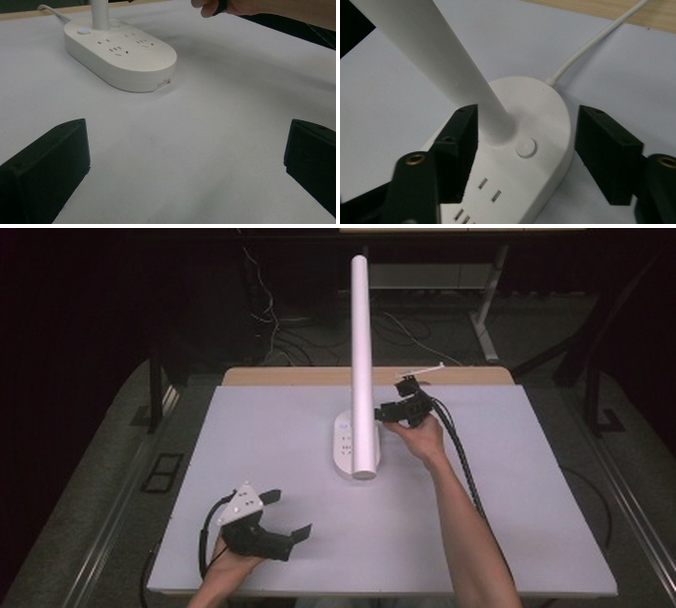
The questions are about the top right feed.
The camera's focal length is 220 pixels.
**Question:** How far is the round button at (x=526, y=147) away from the white stem at (x=459, y=64) in mm? Answer in JSON.
**Answer:** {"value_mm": 76}

**Question:** How wide is the round button at (x=526, y=147), for grasping purposes in mm? Answer in JSON.
**Answer:** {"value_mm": 14}

**Question:** Which object, the white stem at (x=459, y=64) or the round button at (x=526, y=147), has more distance to the camera? Answer in JSON.
**Answer:** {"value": "round button"}

